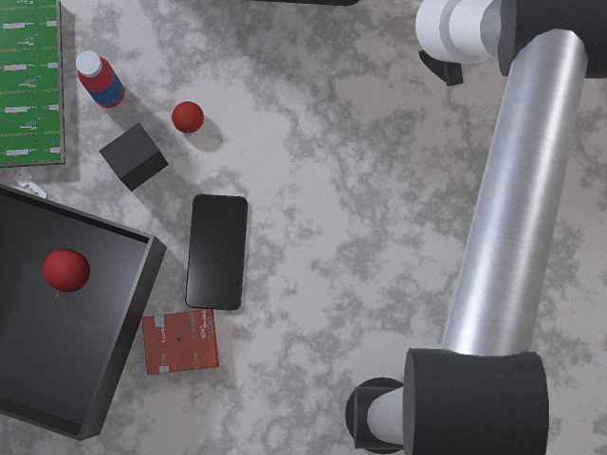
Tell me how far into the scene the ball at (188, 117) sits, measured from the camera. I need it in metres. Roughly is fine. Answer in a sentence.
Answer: The distance from the camera to the ball at (188, 117) is 1.3 meters.
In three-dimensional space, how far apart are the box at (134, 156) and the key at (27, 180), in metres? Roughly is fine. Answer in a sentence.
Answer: Between the box at (134, 156) and the key at (27, 180), the distance is 0.2 meters.
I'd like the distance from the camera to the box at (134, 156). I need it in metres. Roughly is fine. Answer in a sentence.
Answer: Measured from the camera, the box at (134, 156) is 1.3 meters away.
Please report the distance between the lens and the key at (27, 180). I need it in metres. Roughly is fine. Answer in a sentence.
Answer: Along the camera's viewing axis, the key at (27, 180) is 1.4 meters out.
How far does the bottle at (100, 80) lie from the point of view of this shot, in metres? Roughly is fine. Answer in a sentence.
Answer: The distance between the camera and the bottle at (100, 80) comes out to 1.3 meters.
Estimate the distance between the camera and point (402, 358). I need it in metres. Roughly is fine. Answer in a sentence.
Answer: From the viewpoint of this photo, point (402, 358) is 1.3 meters away.
